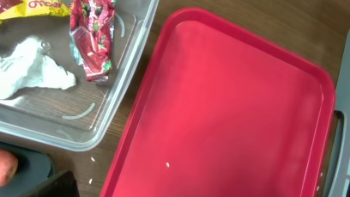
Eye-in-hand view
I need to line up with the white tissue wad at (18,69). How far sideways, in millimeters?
Approximately 210 millimeters to the left.
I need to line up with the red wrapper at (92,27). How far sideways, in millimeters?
Approximately 144 millimeters to the left.
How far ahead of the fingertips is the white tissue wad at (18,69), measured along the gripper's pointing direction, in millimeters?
It's 202 millimeters.
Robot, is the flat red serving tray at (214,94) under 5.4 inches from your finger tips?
no
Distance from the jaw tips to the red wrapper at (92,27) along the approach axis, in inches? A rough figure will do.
The red wrapper at (92,27) is 10 inches ahead.
